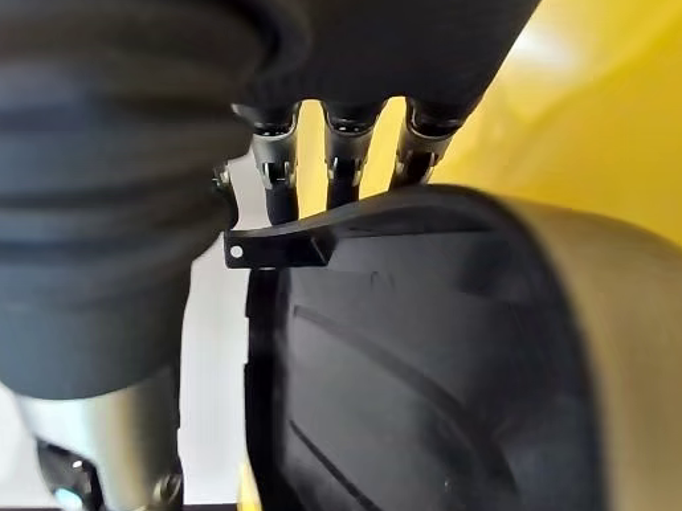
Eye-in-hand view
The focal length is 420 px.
* **which nearer the surface at (148, 315) vs the surface at (419, 449):** the surface at (148, 315)
* **the surface at (468, 81) depth:** 8.5cm
* **camera range to the surface at (676, 182):** 13.5cm
* **depth of the surface at (523, 507):** 6.8cm
* **distance from camera to the surface at (534, 385):** 6.7cm
* **the surface at (192, 25) range from camera:** 4.4cm
